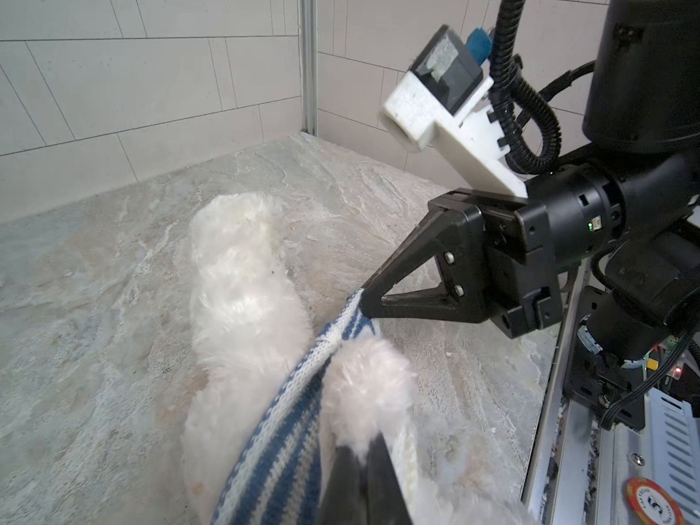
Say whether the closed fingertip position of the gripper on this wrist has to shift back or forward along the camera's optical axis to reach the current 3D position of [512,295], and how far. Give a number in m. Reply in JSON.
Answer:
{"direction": "forward", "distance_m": 0.065}

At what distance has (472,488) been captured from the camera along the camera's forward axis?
233 mm

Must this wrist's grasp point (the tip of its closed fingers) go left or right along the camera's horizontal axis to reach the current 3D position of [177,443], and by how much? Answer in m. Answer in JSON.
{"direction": "left", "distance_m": 0.149}

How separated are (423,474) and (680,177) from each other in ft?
0.835

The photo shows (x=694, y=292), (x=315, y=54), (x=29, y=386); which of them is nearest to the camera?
(x=694, y=292)

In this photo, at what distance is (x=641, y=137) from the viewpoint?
0.137 meters

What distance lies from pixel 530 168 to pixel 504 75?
56 millimetres

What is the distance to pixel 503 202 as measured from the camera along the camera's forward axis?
15.8cm

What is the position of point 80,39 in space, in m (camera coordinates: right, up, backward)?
(-0.399, 0.310, -0.473)

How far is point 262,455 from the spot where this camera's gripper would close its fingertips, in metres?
0.042

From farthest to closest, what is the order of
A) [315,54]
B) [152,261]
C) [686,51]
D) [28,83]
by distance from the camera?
1. [315,54]
2. [28,83]
3. [152,261]
4. [686,51]

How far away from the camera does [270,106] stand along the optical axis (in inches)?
30.27

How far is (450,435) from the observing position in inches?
10.34

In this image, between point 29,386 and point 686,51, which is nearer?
point 686,51

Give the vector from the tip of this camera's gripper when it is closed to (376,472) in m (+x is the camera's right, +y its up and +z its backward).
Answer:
(0.004, 0.007, 0.021)

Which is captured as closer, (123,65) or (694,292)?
(694,292)

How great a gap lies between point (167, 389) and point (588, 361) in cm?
44.8

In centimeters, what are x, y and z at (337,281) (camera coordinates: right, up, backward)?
(-1.7, -2.6, -40.6)

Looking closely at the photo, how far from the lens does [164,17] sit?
21.32 inches

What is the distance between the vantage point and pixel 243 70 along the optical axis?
68.1cm

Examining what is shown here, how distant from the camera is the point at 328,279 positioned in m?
0.407

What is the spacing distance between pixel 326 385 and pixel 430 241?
10.6cm

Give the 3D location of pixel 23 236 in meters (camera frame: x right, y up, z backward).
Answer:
(-0.457, 0.034, -0.433)

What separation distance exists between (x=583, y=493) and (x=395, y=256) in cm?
25.7

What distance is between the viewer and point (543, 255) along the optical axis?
0.464 feet

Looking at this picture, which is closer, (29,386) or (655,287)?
(655,287)

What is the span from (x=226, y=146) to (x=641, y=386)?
0.809m
